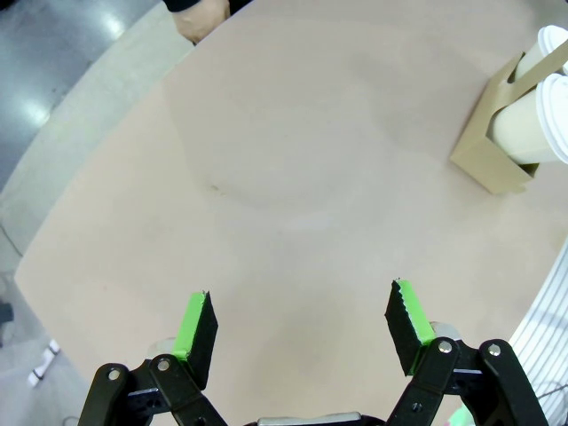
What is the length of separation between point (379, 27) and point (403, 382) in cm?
48.7

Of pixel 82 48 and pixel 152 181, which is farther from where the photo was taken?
pixel 82 48

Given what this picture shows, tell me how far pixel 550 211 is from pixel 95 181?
0.659 m

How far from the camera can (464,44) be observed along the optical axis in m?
0.399

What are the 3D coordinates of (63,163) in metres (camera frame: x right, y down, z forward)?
(-1.139, -0.279, 1.376)

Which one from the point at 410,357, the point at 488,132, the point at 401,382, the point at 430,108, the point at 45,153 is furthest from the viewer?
the point at 45,153

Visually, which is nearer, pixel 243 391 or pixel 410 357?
pixel 410 357

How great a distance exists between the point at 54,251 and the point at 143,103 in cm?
24.6

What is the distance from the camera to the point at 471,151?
1.076ft

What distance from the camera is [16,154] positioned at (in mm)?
1392

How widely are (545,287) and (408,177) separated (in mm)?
431

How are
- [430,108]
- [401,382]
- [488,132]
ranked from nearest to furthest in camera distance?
[488,132] < [401,382] < [430,108]

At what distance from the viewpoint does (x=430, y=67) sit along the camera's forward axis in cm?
39.4

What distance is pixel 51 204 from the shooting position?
4.430ft

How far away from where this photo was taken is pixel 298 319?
35.7cm

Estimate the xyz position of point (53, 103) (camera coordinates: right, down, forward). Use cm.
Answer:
(-131.7, -65.4, 142.4)

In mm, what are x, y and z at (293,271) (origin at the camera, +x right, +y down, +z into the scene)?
(11, 61, 365)

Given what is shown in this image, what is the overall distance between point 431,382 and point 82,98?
6.188 feet

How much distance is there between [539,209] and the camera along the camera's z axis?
14.35 inches

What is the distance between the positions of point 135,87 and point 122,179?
1315mm

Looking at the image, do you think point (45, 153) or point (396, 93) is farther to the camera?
point (45, 153)

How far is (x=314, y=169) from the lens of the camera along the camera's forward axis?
0.379 metres

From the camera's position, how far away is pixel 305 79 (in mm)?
395
